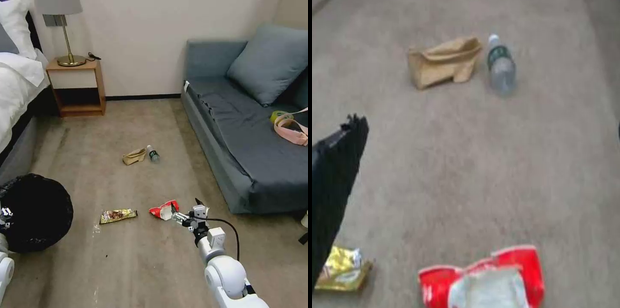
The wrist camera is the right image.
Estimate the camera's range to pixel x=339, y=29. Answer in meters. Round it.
1.01 meters
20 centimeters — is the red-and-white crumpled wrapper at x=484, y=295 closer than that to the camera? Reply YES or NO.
NO
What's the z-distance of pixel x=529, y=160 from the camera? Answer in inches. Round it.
23 inches
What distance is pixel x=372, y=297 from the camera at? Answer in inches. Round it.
17 inches
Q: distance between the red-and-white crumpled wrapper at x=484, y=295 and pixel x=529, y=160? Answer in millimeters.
261 millimeters
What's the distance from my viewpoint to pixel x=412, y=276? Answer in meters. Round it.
0.45 meters
